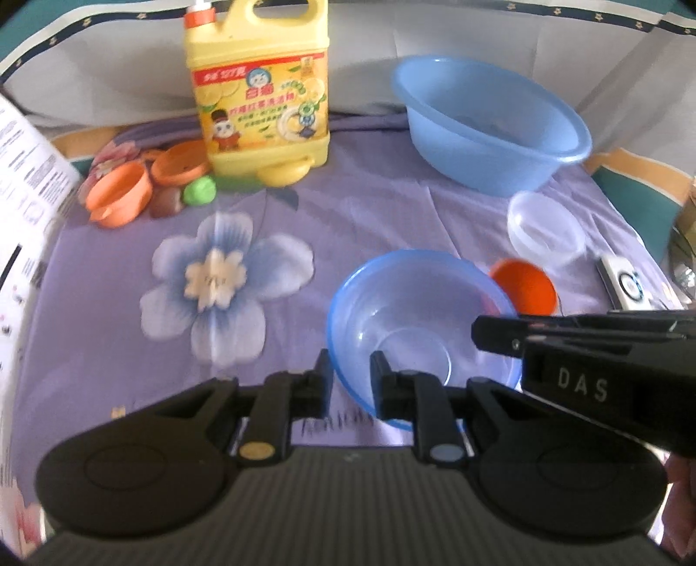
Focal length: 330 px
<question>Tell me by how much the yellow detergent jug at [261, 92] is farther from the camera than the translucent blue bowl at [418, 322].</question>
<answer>Approx. 9.7 cm</answer>
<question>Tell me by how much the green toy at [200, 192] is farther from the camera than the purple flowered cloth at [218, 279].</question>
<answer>Approx. 4.8 cm</answer>
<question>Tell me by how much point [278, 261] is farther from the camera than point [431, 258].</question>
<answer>Approx. 11.4 cm</answer>
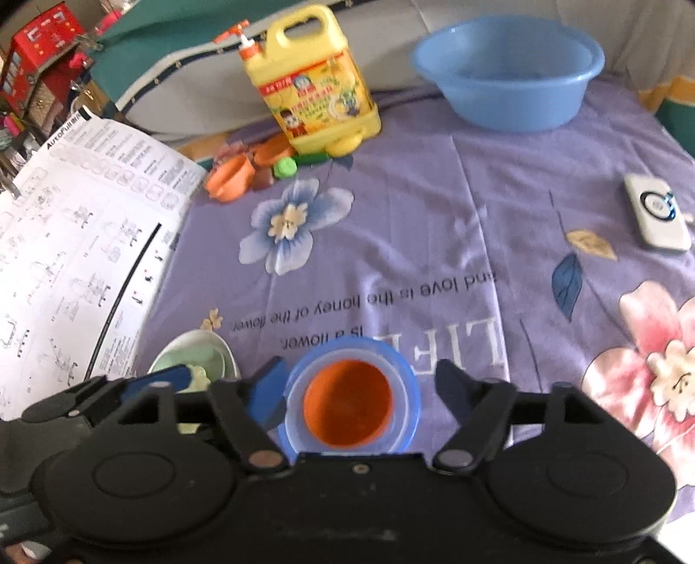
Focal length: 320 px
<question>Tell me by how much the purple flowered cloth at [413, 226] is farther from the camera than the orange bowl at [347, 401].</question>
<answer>Approx. 10.3 cm</answer>
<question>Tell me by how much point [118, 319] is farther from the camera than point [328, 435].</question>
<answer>Approx. 23.4 cm</answer>
